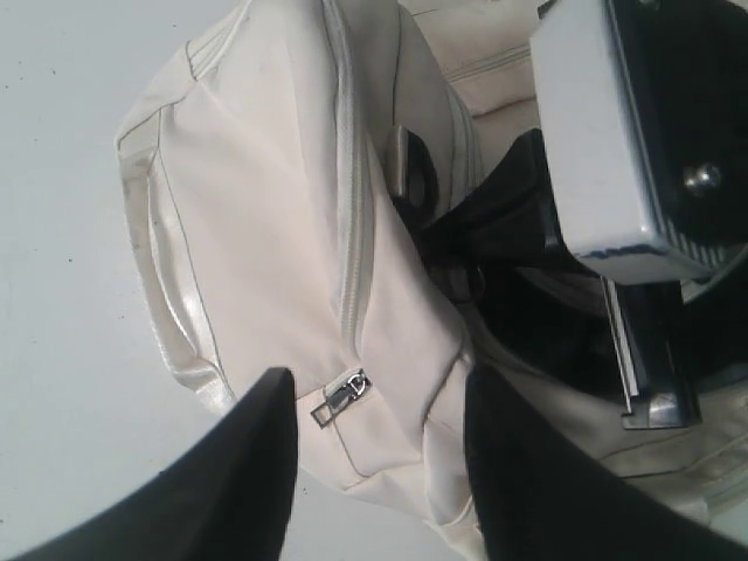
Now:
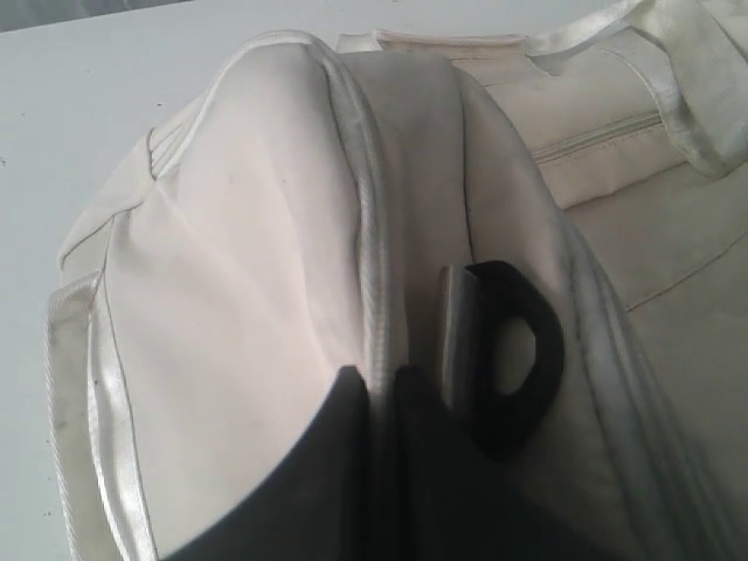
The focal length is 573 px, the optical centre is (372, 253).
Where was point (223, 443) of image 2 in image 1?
[250, 254]
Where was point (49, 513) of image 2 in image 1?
[124, 320]
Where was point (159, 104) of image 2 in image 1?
[173, 28]
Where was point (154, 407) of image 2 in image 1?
[200, 237]
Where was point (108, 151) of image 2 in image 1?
[136, 67]
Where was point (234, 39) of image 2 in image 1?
out of view
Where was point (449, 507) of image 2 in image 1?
on the gripper
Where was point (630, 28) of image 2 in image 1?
out of view
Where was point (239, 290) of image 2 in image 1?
[257, 152]
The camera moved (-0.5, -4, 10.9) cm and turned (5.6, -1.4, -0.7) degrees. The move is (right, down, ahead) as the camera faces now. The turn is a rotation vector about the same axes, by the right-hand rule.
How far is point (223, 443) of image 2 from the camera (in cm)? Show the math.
Same point in image 1: (250, 254)
Lens distortion: small
Corrected for the turn = (250, 254) rotated by (-5.6, 1.4, 0.7) degrees = (264, 309)
Disparity in y = 309 − 443 = -134 px
Pixels from centre = 309 − 253 = 56 px
Depth = (focal length × move down − pixels from centre × move ahead) / disparity = (573 × (-4) − 56 × 10.9) / (-134) = (-2292 − 610.4) / (-134) = -2902.4 / (-134) = 21.7 cm
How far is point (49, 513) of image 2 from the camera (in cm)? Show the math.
Same point in image 1: (124, 320)
Lens distortion: small
Corrected for the turn = (124, 320) rotated by (-5.6, 1.4, 0.7) degrees = (135, 374)
Disparity in y = 374 − 513 = -139 px
Pixels from centre = 374 − 253 = 121 px
Depth = (focal length × move down − pixels from centre × move ahead) / disparity = (573 × (-4) − 121 × 10.9) / (-139) = (-2292 − 1318.9) / (-139) = -3610.9 / (-139) = 26.0 cm
